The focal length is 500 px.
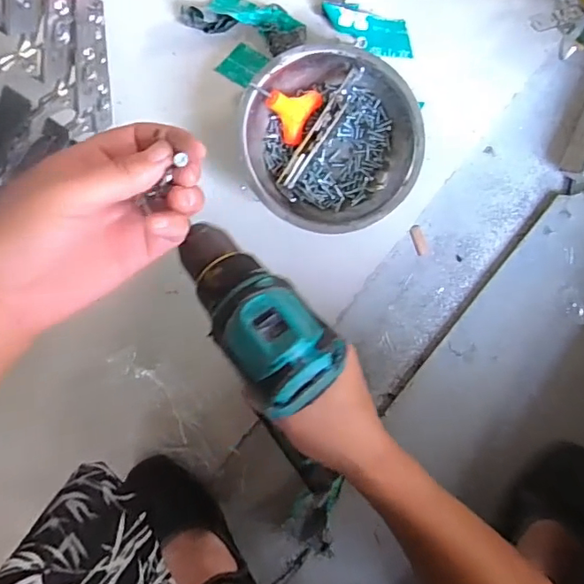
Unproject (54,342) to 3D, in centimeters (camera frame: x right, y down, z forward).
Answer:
(-23.6, 4.6, 56.5)

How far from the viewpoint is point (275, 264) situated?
1.844 ft

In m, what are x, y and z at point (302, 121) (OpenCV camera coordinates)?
(0.014, -0.180, 0.509)

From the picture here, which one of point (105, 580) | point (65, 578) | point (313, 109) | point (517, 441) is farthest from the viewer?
point (517, 441)

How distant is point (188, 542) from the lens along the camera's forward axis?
21.83 inches

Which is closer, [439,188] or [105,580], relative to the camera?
[105,580]

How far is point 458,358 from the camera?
56.2 centimetres

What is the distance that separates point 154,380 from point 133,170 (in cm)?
34.3

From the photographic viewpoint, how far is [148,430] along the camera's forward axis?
0.58 metres

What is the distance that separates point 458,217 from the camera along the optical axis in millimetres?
546

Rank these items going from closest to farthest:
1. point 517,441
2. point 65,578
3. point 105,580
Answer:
point 65,578
point 105,580
point 517,441

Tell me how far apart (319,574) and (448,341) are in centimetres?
29.4

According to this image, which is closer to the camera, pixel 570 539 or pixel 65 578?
pixel 65 578

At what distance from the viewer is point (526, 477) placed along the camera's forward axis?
1.817 ft

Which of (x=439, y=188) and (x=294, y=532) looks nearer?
(x=439, y=188)

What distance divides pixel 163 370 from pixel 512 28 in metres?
0.55

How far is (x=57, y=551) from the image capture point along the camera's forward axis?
283 mm

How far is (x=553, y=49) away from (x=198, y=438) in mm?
589

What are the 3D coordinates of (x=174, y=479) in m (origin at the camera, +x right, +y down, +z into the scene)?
(-0.119, 0.196, 0.595)

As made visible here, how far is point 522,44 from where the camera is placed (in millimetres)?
517

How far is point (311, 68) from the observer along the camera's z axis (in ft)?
1.62

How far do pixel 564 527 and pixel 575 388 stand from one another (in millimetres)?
143

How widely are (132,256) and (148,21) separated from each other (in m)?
0.36
